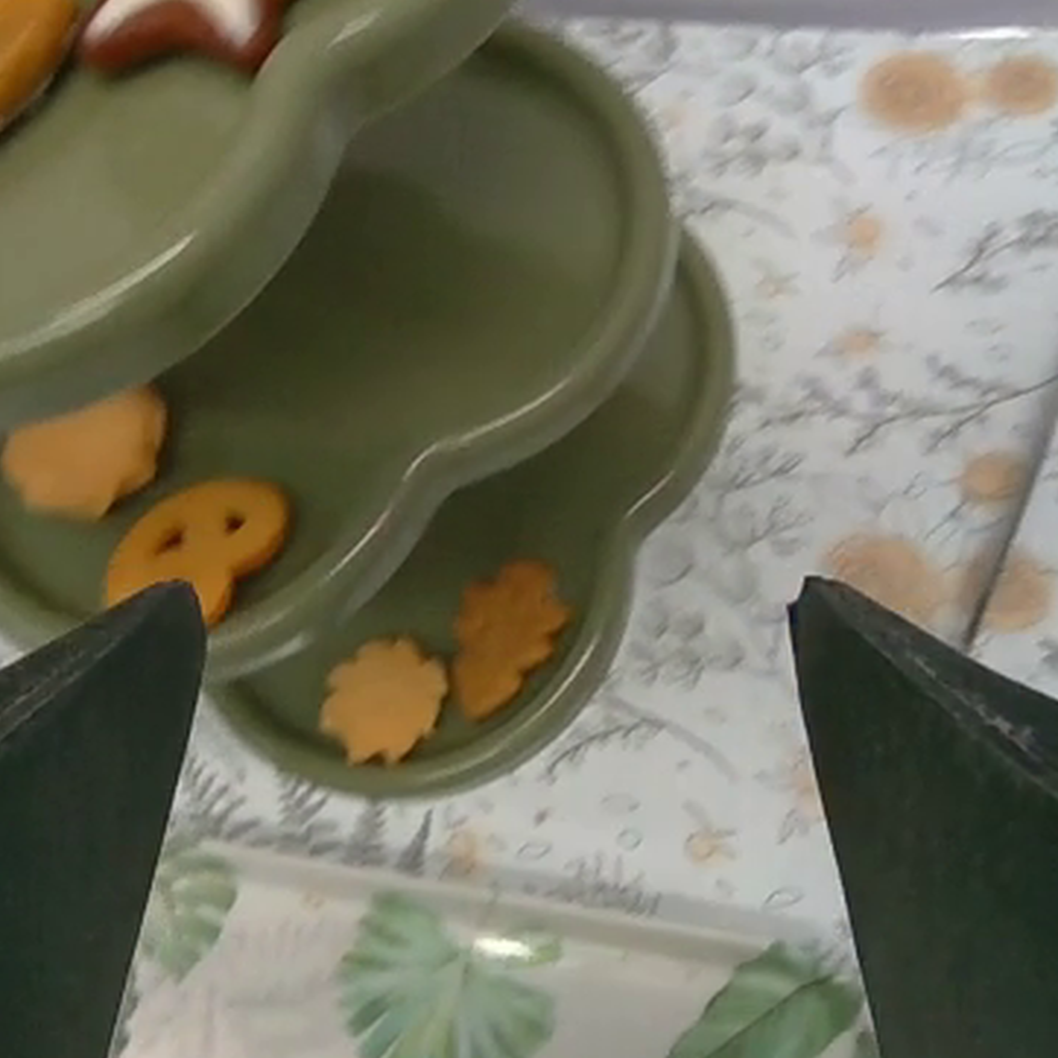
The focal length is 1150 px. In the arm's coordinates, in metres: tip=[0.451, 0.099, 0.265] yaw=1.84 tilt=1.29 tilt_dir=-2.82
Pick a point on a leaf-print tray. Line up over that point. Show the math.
Leaf-print tray: at (320, 1003)
Where the gripper would land: (660, 819)
Gap right in the picture ≈ -0.110 m
Gap up in the picture ≈ -0.055 m
Picture right, in the arm's axes = (cos(yaw), sin(yaw)) = (cos(1.84), sin(1.84)) = (-0.266, 0.964)
Picture up, in the arm's axes = (-sin(yaw), cos(yaw)) = (-0.964, -0.266)
Move = gap right · picture right + gap up · picture up = -0.110 · (-0.266, 0.964) + (-0.055) · (-0.964, -0.266) = (0.082, -0.091) m
Goal = tip + move = (0.451, 0.099) + (0.082, -0.091) = (0.533, 0.008) m
Distance to move = √(0.082² + (-0.091)²) = 0.122 m
Lined up before moving (within 0.02 m)? 0.122 ≥ 0.02, so no
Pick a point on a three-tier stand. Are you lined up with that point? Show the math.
Three-tier stand: at (398, 273)
Where the gripper would land: (660, 819)
Gap right in the picture ≈ -0.050 m
Gap up in the picture ≈ 0.125 m
Picture right, in the arm's axes = (cos(yaw), sin(yaw)) = (cos(1.84), sin(1.84)) = (-0.266, 0.964)
Picture up, in the arm's axes = (-sin(yaw), cos(yaw)) = (-0.964, -0.266)
Move = gap right · picture right + gap up · picture up = -0.050 · (-0.266, 0.964) + 0.125 · (-0.964, -0.266) = (-0.107, -0.081) m
Goal = tip + move = (0.451, 0.099) + (-0.107, -0.081) = (0.344, 0.018) m
Distance to move = √((-0.107)² + (-0.081)²) = 0.134 m
Lined up (within 0.02 m)? 0.134 ≥ 0.02, so no
